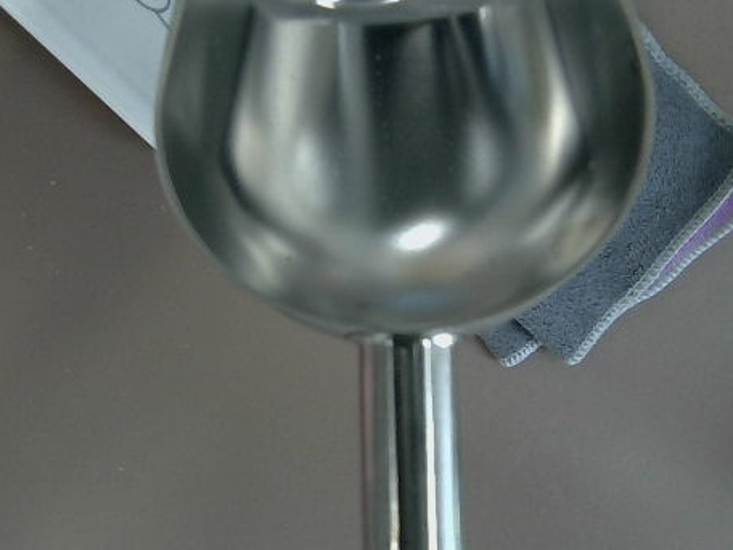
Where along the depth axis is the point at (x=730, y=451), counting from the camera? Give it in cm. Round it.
It's 37 cm away.
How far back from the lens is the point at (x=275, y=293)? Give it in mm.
Around 131 mm.
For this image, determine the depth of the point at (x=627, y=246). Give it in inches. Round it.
Roughly 13 in from the viewpoint.
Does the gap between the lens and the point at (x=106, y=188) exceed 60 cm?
no
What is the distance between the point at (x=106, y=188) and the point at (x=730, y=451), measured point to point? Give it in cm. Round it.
My estimate is 32 cm.
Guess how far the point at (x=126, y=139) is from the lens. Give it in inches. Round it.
The camera is 12 in from the point at (x=126, y=139).
